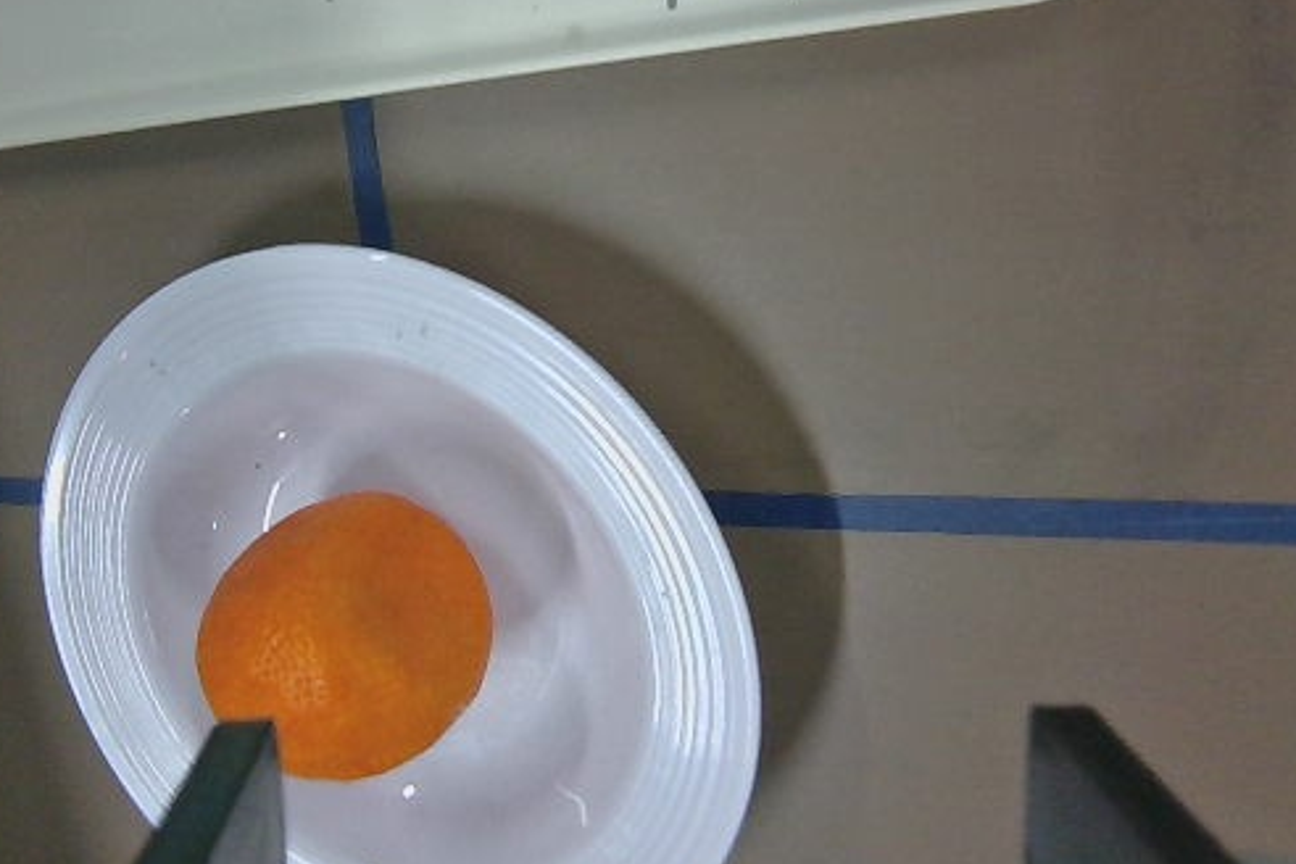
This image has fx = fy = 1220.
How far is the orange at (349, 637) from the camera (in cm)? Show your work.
Actual span ≈ 7.0 cm
Opposite edges: (253, 541), (443, 731)
Span in the image = √((443 - 253)² + (731 - 541)²) = 269 px
Distance from the camera = focal length · actual span / span in the image = 1220 · 7.0 / 269 = 31.7 cm
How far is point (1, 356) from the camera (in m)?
0.397
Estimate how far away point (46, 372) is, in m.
0.391
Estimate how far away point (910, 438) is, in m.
0.297
